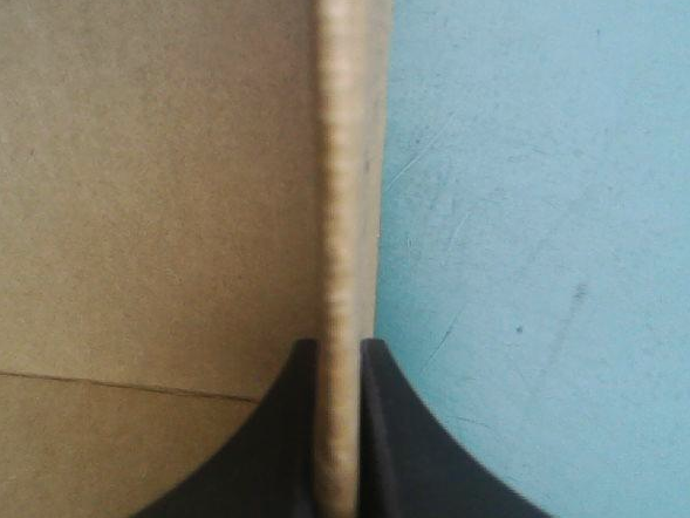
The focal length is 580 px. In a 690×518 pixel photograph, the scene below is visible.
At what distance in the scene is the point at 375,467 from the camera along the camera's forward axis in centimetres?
7.9

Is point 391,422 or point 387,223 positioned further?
point 387,223

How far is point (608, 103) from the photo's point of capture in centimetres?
32.2

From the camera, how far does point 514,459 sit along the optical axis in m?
0.314

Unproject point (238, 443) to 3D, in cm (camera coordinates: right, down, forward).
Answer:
(-1.5, 2.5, 8.0)

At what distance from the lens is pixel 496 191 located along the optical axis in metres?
0.322

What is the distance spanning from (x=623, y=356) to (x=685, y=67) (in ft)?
0.533

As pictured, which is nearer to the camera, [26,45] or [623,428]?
[26,45]

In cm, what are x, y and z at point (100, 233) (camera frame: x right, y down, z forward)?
(-7.3, -0.8, 17.1)

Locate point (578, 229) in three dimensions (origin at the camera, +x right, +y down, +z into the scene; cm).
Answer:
(12.7, -1.6, 31.9)

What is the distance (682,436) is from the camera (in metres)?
0.310

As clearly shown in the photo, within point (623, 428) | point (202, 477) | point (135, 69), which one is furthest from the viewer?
point (623, 428)

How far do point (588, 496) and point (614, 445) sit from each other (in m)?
0.029

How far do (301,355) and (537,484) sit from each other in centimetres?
25.0

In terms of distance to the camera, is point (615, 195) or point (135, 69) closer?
point (135, 69)

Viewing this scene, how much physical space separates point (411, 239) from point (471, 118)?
0.250ft

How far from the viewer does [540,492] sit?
12.29 inches

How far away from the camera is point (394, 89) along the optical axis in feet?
1.075

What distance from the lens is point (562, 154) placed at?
0.321m

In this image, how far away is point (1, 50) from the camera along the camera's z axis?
160 millimetres

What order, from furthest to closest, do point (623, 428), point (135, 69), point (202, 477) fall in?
1. point (623, 428)
2. point (135, 69)
3. point (202, 477)

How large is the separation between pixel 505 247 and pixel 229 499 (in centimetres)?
27.5

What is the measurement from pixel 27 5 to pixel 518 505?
0.554 feet
